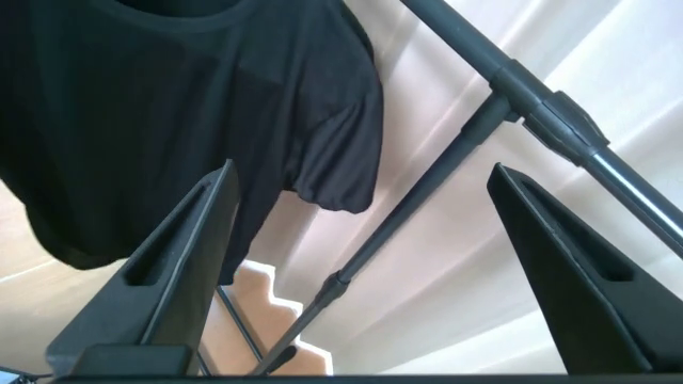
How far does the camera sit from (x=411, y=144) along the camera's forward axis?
65.7 centimetres

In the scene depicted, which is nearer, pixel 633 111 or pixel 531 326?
pixel 633 111

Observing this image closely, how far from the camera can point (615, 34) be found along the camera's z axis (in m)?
0.378

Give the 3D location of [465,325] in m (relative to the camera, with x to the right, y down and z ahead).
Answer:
(0.260, 0.279, 0.713)

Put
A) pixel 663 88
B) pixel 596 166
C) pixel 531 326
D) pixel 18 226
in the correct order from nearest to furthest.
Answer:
pixel 596 166
pixel 663 88
pixel 531 326
pixel 18 226

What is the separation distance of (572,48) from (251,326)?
1.150 meters

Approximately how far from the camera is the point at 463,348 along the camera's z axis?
0.736 meters

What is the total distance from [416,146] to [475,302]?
332mm

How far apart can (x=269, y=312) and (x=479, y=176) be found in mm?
911

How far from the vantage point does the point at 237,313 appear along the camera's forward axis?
1.179 m

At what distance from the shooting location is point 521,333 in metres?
0.613

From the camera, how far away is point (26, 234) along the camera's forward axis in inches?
41.38

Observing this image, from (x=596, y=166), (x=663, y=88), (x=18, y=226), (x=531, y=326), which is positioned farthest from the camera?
(x=18, y=226)

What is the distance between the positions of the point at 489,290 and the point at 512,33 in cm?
44.6

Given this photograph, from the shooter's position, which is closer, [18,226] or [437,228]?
[437,228]

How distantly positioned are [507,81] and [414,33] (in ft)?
1.185

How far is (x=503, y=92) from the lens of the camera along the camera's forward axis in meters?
0.254

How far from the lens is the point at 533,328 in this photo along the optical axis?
59.1 centimetres

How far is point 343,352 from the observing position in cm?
120.0

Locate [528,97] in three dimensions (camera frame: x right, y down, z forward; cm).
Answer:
(13.2, -6.7, 24.1)

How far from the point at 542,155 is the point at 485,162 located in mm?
92

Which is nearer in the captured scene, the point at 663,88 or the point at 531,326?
the point at 663,88

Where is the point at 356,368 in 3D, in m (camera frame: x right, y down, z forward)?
(0.053, 0.590, 1.145)
